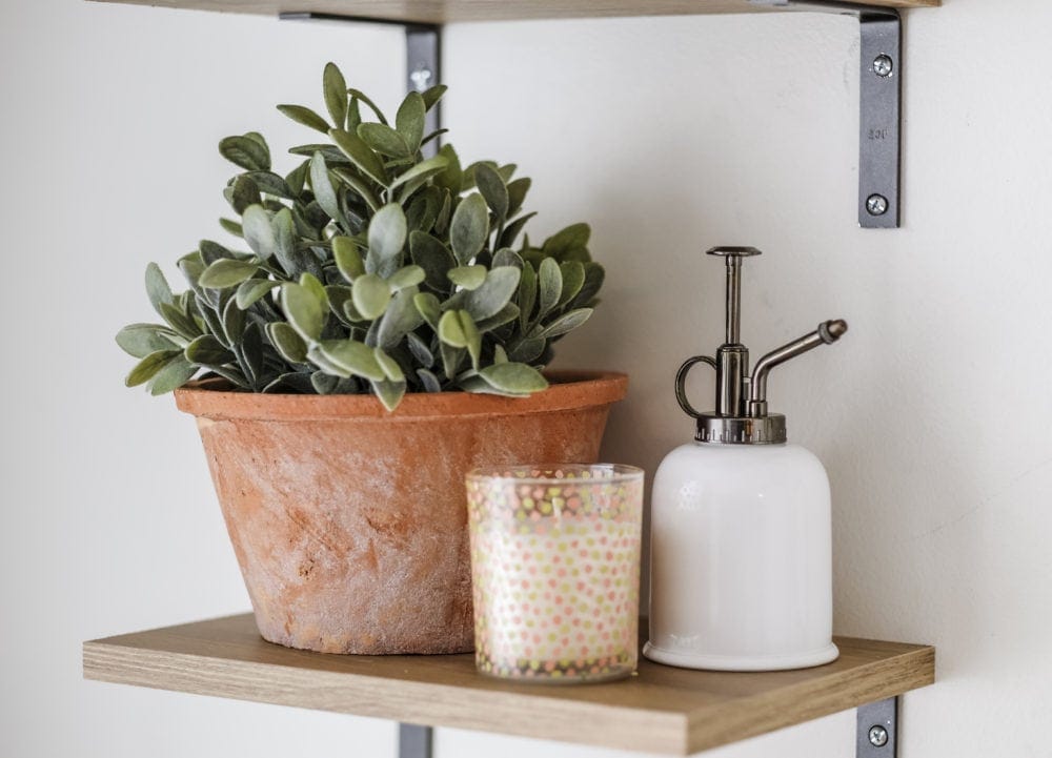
Question: What's the camera's distance to the green leafy plant at 369,269? Measure in centimetres. Answer in JSON.
Answer: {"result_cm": 105.5}

Question: What's the range from the camera to the glass candle holder? Measure in centimetres. Answer in JSON.
Answer: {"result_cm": 101.0}

Question: From this vantage point, how far off is the pot rim? Measure in centimetres. Answer in JSON.
Answer: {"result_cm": 105.2}

Question: Camera-to-potted plant at 369,370 range? Measure in centimetres. Answer in JSON.
Answer: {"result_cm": 102.2}

Question: the spot at 110,561 vs the white glass mister bottle, which is further away
Answer in JSON.
Answer: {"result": "spot at 110,561"}

